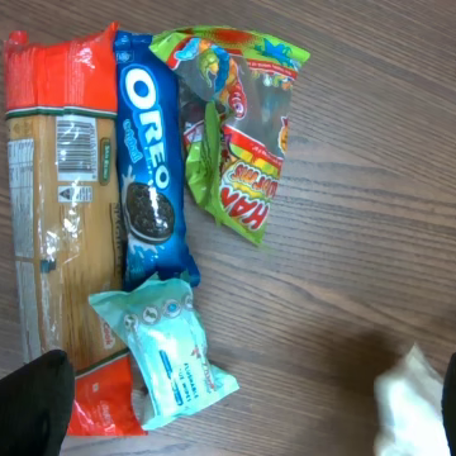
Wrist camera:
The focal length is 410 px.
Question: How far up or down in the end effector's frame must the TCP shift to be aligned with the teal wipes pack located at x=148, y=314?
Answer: Down: 112 millimeters.

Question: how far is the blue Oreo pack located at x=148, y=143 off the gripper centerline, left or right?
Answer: Left: 76 millimeters.

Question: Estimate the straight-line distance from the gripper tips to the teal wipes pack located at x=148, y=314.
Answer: 213 millimeters.

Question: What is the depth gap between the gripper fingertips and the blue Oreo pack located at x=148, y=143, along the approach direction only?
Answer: 224 millimeters.

